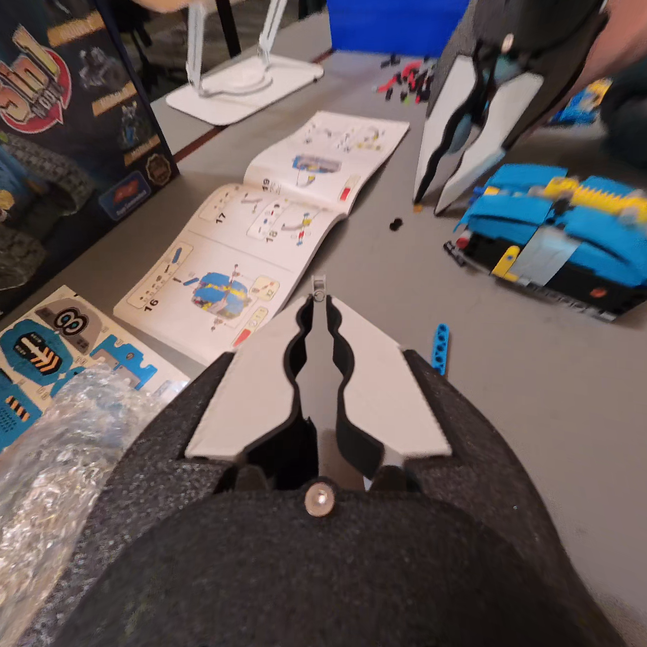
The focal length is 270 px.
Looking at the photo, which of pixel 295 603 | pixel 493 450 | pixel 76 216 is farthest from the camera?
pixel 76 216

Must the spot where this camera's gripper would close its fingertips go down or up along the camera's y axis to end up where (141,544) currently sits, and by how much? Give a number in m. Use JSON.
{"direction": "down", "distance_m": 0.052}

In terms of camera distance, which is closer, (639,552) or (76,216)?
(639,552)

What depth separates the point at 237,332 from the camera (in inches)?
7.98

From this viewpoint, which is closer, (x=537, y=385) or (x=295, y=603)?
(x=295, y=603)

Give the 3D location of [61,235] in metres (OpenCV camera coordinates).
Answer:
(-0.233, -0.078, 0.242)

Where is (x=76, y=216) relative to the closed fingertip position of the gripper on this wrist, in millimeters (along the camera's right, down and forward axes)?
(-224, -83, 93)

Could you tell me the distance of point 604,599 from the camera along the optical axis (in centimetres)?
12.0

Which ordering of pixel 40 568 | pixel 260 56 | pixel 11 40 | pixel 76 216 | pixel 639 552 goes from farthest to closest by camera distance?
1. pixel 260 56
2. pixel 76 216
3. pixel 11 40
4. pixel 639 552
5. pixel 40 568

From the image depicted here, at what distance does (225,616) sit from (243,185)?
0.314 metres

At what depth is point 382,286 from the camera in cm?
21.8

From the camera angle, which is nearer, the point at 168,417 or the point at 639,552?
the point at 168,417

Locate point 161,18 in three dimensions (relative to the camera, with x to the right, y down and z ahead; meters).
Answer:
(-1.401, -2.635, 2.344)

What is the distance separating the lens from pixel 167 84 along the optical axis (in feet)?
6.659

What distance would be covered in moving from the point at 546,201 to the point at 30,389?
14.60 inches

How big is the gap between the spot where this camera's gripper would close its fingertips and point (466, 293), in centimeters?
12.3

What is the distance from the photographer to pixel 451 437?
0.067 m

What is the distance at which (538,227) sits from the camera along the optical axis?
171 millimetres

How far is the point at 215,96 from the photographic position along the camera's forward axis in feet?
1.389

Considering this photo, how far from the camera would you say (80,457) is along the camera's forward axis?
0.414 ft

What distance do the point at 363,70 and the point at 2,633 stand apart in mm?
654

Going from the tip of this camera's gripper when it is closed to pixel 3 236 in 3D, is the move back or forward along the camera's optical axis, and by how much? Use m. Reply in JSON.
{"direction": "forward", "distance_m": 0.056}

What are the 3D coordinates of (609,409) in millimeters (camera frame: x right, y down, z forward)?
(167, 51, 159)

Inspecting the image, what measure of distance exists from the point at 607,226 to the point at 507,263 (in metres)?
0.050

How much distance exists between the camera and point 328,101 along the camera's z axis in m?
0.394

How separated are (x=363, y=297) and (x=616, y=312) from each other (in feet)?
0.542

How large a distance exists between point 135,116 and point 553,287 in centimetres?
38.4
